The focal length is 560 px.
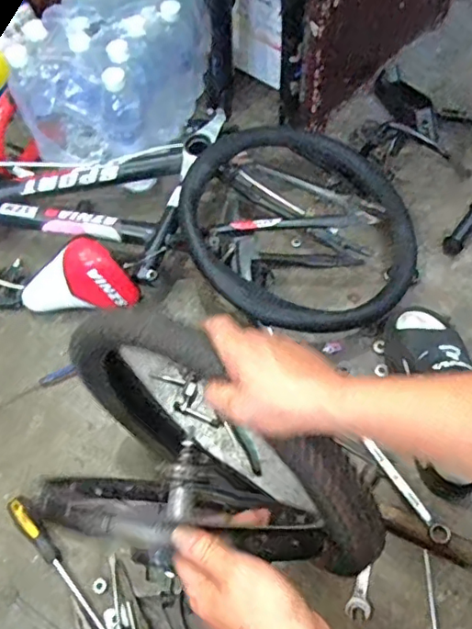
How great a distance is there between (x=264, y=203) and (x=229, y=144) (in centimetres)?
11.1

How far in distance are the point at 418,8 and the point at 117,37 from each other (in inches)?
22.97

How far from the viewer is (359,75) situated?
1.13 metres

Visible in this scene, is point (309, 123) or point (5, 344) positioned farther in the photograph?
point (309, 123)

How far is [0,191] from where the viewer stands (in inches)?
37.04

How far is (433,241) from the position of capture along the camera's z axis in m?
0.95

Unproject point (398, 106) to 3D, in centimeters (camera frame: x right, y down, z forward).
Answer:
(31.1, -39.7, 110.7)

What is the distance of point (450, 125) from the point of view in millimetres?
1045

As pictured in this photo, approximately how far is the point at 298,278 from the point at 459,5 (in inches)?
27.02

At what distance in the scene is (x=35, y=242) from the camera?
96.5cm

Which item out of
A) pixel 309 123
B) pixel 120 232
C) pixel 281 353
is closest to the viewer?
pixel 281 353

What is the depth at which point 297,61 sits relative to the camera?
3.120 ft

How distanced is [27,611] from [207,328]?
491mm

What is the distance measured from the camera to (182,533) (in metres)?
0.41

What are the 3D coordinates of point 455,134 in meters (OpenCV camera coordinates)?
(0.398, -0.325, 1.046)

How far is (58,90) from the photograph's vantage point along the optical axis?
2.926ft

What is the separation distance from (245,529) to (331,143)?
27.85 inches

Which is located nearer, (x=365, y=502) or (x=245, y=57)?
(x=365, y=502)

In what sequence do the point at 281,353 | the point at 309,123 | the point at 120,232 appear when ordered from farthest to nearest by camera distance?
the point at 309,123, the point at 120,232, the point at 281,353

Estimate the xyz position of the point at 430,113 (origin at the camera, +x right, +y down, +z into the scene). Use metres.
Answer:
(0.355, -0.365, 1.053)

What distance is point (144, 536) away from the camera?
0.43 m

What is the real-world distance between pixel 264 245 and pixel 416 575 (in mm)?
569

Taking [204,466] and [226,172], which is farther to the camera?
[226,172]
